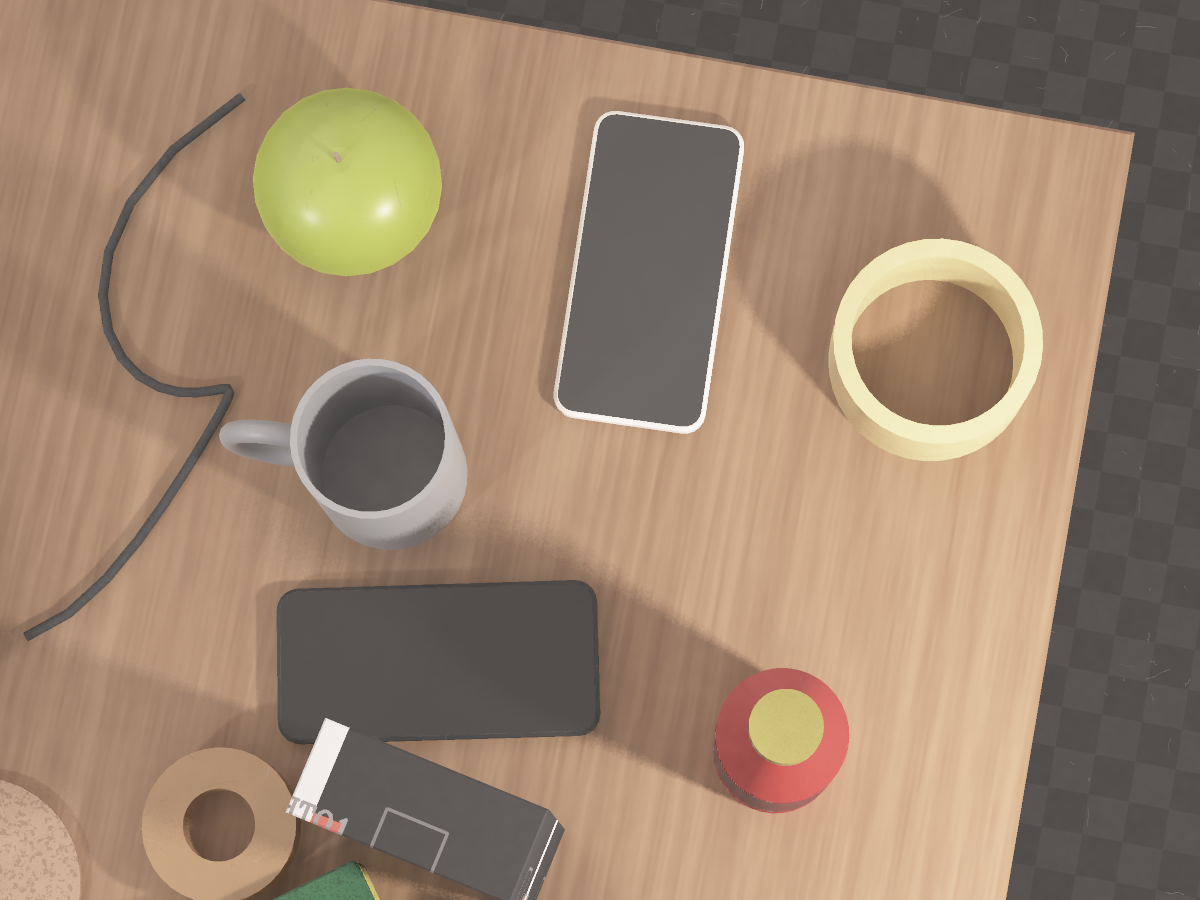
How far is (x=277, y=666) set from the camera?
1.400 metres

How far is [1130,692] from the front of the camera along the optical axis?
2.177m

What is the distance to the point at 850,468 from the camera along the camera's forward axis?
1416 mm

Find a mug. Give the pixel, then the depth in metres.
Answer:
(368, 452), 1.418 metres

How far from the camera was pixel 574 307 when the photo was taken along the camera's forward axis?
142.3 cm

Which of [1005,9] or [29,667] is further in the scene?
[1005,9]

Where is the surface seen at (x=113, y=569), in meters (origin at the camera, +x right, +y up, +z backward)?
(-0.219, -0.054, -1.412)

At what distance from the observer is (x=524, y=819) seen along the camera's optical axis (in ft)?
3.989

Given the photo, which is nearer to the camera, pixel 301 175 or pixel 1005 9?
pixel 301 175

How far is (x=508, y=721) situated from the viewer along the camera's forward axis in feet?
4.568

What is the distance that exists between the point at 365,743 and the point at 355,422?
0.236 meters

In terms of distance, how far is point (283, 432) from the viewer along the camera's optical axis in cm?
133.7

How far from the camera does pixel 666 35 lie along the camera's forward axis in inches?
89.10

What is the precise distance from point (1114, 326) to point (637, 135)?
0.861 meters

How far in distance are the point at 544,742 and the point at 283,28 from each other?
354mm

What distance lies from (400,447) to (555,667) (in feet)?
0.403

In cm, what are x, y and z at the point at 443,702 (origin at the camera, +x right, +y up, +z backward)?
(-7.0, -11.3, -139.5)

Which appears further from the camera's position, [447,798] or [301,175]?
[301,175]
